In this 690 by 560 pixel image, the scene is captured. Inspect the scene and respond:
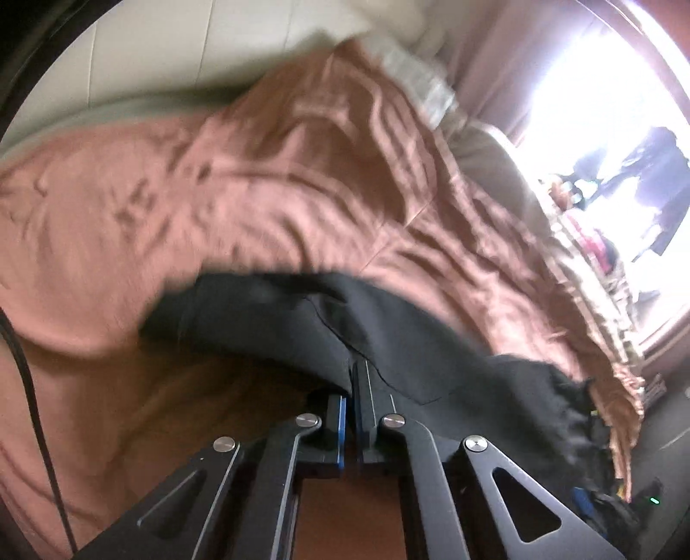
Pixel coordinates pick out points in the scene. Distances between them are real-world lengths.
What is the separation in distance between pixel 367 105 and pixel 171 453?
0.547 metres

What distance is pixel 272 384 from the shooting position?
0.153 meters

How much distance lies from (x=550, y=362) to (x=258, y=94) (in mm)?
769

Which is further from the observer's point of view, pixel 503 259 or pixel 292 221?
pixel 503 259

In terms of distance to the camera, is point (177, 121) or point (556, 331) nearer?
point (177, 121)

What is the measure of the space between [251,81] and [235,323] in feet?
1.864

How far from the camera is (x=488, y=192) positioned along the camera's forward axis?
2.115 feet

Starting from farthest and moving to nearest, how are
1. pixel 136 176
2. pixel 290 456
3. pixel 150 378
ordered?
pixel 136 176
pixel 150 378
pixel 290 456

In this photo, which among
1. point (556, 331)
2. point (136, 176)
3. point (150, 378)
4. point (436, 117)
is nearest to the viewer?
point (150, 378)

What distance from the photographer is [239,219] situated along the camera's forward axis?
0.234m

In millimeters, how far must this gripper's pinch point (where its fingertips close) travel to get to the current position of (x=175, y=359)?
105

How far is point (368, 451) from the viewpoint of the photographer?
0.070 meters

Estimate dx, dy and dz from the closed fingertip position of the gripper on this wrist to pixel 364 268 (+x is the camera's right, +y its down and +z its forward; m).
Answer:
(0.020, -0.068, 0.157)

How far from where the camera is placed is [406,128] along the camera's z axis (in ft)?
1.454

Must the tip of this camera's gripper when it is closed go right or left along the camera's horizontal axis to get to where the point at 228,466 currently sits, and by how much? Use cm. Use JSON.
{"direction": "left", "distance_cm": 3.2}

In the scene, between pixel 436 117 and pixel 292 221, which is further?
pixel 436 117

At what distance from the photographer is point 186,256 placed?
0.600 feet

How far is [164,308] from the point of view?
14.2 cm

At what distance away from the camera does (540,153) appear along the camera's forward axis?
1213 millimetres

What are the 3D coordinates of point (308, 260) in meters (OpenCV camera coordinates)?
(-0.036, -0.037, 0.251)

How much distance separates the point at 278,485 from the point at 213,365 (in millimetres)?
115

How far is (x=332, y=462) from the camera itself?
0.067 metres

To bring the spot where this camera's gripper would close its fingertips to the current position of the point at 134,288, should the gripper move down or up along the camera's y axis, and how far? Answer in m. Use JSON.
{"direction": "up", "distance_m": 0.043}

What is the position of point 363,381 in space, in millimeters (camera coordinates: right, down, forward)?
(7, 34, 105)

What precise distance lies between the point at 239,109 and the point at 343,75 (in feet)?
0.754

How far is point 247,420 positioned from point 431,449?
114 mm

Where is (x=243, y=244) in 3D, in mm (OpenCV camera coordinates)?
(-91, -49, 221)
